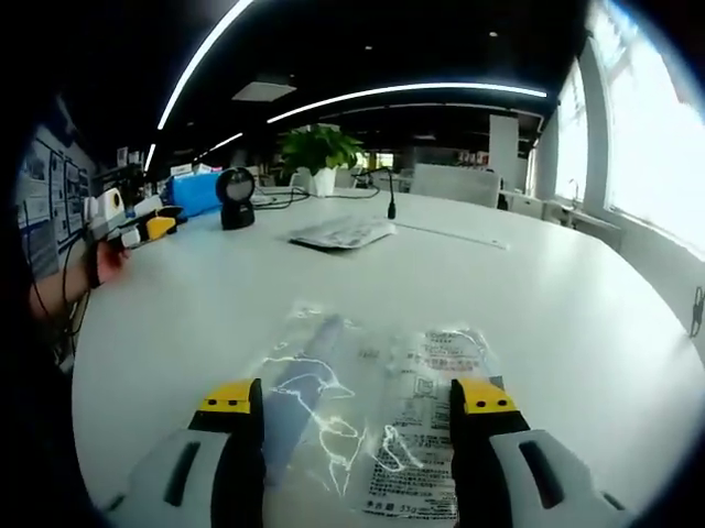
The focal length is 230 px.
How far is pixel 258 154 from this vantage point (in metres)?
4.868

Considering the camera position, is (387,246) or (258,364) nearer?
(258,364)

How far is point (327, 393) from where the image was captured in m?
0.117

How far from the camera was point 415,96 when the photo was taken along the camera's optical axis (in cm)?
353.9

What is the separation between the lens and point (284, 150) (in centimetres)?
78.5

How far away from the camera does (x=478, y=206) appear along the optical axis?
0.831 metres

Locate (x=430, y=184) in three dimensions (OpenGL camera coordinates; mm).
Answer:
(318, 436, -1082)

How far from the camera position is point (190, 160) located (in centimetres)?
455.7

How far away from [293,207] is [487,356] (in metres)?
0.666

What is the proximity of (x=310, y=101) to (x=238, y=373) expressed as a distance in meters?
5.218

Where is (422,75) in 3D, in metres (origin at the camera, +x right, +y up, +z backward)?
(0.926, 3.254, -2.764)

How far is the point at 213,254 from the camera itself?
0.315m

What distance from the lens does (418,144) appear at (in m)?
4.793

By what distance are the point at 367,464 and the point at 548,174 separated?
5020 mm

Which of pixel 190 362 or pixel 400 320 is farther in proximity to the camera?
pixel 400 320

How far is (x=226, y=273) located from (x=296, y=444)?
0.780 ft

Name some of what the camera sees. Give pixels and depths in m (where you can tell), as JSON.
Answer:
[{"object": "plastic package", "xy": [344, 232], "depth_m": 0.355}, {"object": "sheet goods", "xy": [369, 413], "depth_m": 0.105}, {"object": "worktop", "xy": [573, 307]}, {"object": "potted plant", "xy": [320, 152], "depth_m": 0.812}, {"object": "scanner", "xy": [236, 197], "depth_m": 0.429}]

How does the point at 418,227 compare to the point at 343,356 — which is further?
the point at 418,227
